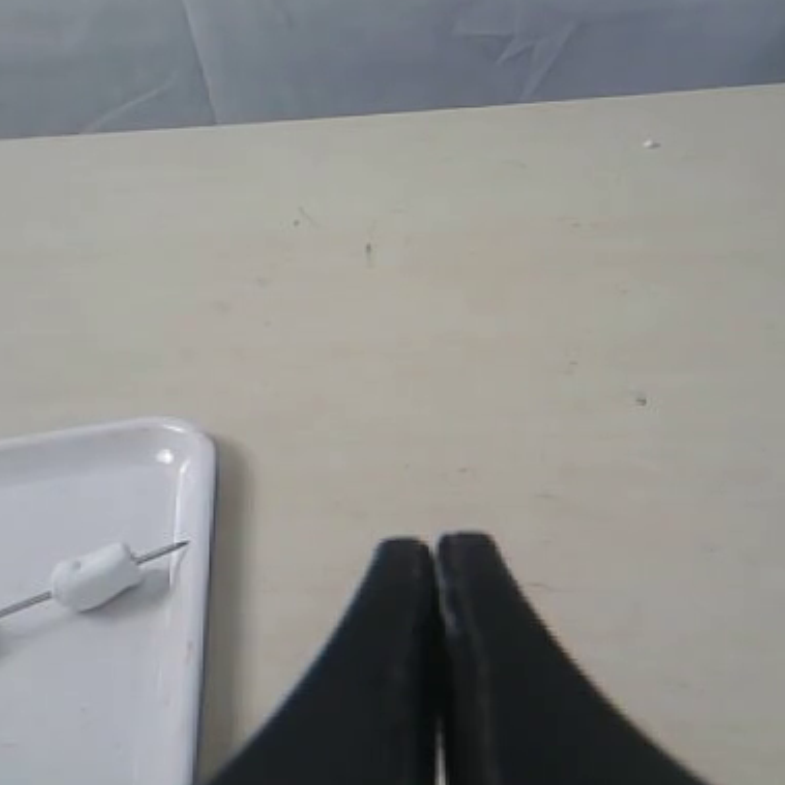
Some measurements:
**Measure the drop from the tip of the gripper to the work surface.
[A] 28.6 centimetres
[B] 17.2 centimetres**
B

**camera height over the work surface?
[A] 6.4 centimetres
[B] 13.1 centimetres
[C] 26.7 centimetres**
C

